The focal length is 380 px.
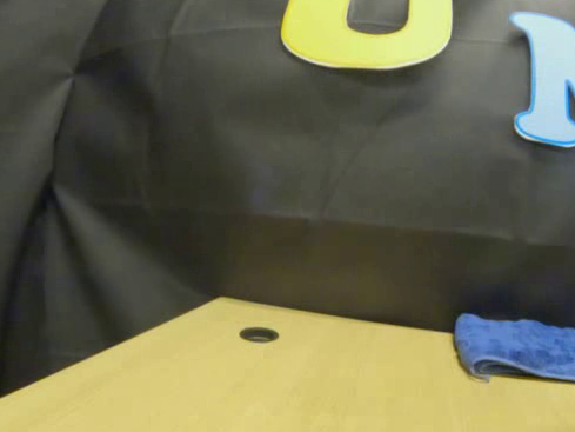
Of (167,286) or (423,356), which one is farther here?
(167,286)

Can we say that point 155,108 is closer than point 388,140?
No

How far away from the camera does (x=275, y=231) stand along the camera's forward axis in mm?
657

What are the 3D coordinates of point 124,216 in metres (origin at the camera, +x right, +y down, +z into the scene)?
(-0.338, -0.012, 0.721)

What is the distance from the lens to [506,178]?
21.00 inches

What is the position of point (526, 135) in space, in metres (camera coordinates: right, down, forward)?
(0.387, -0.171, 0.521)

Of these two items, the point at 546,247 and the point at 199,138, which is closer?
the point at 546,247

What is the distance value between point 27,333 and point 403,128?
36.18 inches

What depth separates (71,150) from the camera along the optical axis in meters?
0.716

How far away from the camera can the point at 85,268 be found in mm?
727

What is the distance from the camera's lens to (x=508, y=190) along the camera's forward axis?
0.532 metres

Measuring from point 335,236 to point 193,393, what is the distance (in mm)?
387

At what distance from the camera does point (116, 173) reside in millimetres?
711

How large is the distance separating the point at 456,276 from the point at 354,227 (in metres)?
0.196

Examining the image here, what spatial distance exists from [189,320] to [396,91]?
55.4 cm

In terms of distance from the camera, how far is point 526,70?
51.9 cm

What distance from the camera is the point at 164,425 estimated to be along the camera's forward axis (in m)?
0.258
